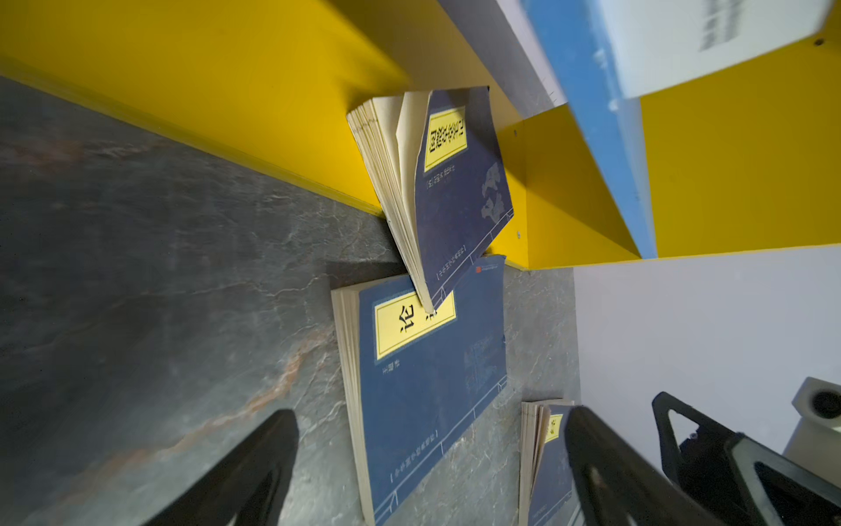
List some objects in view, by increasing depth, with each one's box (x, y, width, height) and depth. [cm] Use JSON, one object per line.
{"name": "blue book", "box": [347, 86, 167, 227], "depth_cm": 19.8}
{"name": "blue book", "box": [332, 256, 175, 270], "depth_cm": 20.3}
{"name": "blue book", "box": [519, 399, 55, 127], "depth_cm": 37.2}

